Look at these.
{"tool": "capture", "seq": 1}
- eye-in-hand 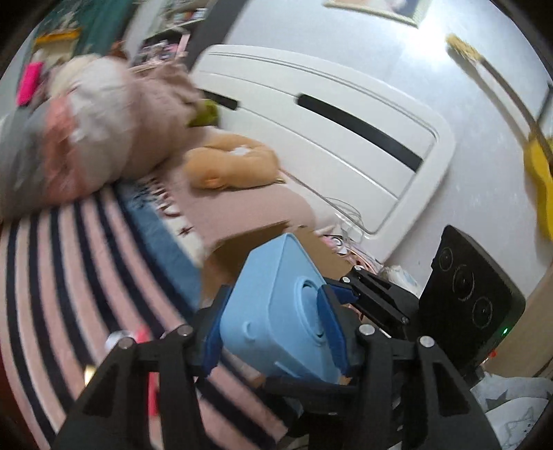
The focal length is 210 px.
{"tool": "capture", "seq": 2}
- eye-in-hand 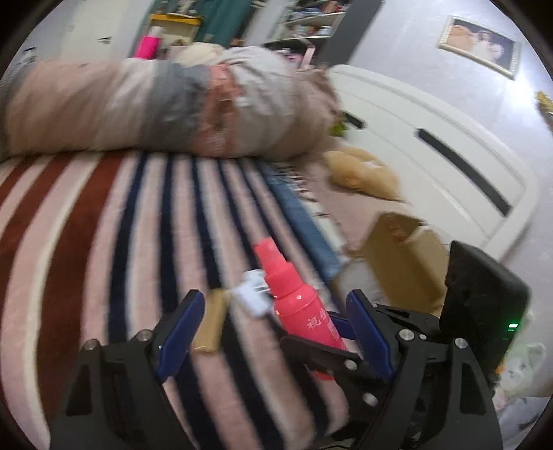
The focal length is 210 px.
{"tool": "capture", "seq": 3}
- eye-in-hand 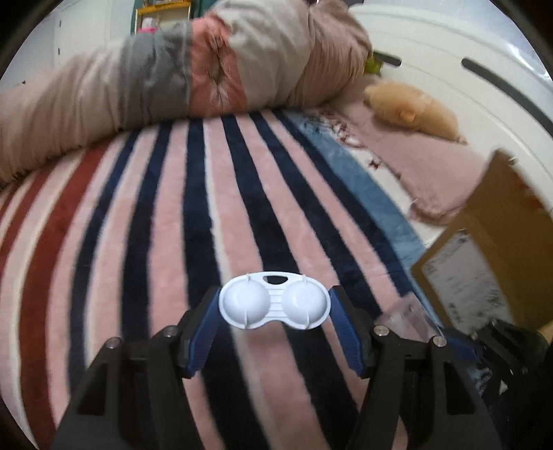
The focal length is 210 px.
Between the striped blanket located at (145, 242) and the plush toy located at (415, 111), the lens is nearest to the striped blanket.
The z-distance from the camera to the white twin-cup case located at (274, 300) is 107 mm.
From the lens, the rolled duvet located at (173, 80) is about 292 mm away.
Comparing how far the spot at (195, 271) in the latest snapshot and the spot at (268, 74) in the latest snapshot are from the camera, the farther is the spot at (268, 74) in the latest snapshot.
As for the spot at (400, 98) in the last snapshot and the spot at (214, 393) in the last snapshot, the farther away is the spot at (400, 98) in the last snapshot.
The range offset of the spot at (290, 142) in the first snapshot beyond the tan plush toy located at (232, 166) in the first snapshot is 254 mm.
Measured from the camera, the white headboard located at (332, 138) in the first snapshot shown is 678 mm away.
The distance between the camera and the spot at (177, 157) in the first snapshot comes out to 587 mm.
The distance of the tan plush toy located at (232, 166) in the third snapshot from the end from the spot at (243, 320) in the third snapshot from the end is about 483 mm.
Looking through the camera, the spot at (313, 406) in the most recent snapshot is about 119 mm away.
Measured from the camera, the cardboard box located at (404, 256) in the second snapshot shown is 231 mm away.
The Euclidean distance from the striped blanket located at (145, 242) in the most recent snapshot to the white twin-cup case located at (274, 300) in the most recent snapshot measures 156 mm.
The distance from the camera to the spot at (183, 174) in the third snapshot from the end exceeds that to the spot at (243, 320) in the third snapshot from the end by 469 mm.
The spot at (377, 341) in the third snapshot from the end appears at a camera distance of 67 mm.
